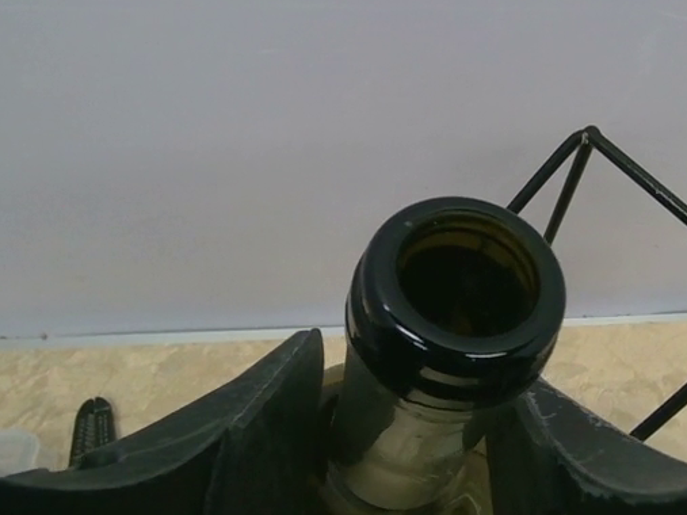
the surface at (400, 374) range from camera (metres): 0.09
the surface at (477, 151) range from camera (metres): 0.26
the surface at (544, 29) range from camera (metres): 0.21
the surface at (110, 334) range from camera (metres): 0.40
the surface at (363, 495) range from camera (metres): 0.13
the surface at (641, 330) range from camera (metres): 0.37
